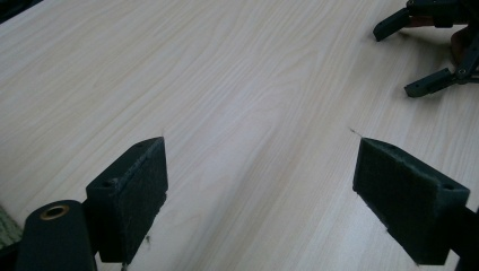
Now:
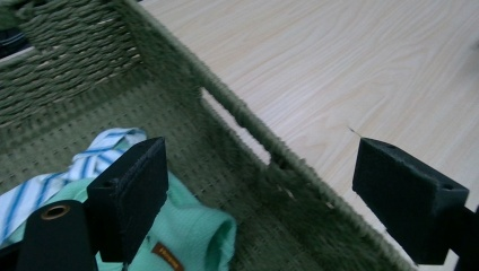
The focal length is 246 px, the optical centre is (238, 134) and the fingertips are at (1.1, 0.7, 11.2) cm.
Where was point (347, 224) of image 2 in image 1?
out of view
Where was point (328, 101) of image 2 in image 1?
[202, 149]
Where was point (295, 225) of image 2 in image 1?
out of view
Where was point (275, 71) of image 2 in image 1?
[135, 121]
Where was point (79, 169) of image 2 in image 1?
out of view
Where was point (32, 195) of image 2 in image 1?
out of view
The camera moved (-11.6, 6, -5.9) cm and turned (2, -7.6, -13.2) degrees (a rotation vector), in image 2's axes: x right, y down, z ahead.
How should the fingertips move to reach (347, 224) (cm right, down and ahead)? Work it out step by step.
Same point in image 1: out of view, so can't triangulate
Depth ≈ 12.2 cm
Right of the camera = (x - centre x) × depth / focal length = (347 - 238) × 12.2 / 246 = 5.4 cm
Down from the camera = (y - centre y) × depth / focal length = (224 - 134) × 12.2 / 246 = 4.5 cm
From the fingertips = (right, down, depth) - fingertips = (5.4, 4.5, 12.2) - (1.1, 0.7, 11.2) = (4.3, 3.8, 1.0) cm
Is that point where the fingertips would close? no
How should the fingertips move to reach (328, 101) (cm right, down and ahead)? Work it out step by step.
Same point in image 1: (202, 149)
Lens distortion: small
With the camera's turn undone = (202, 149) rotated by (-2, 7.6, 13.2) degrees = (231, 153)
Shift in x = 231 - 328 = -97 px
Pixels from centre = 231 - 238 = -7 px
Depth = (focal length × move right - pixels from centre × move ahead) / shift = (246 × (-11.6) - (-7) × (-5.9)) / (-97) = (-2853.6 - 41.3) / (-97) = -2894.9 / (-97) = 29.8 cm
Right of the camera = (x - centre x) × depth / focal length = (328 - 238) × 29.8 / 246 = 10.9 cm
Down from the camera = (y - centre y) × depth / focal length = (101 - 134) × 29.8 / 246 = -4.0 cm
From the fingertips = (right, down, depth) - fingertips = (10.9, -4.0, 29.8) - (1.1, 0.7, 11.2) = (9.8, -4.7, 18.6) cm
Is that point where the fingertips would close? no
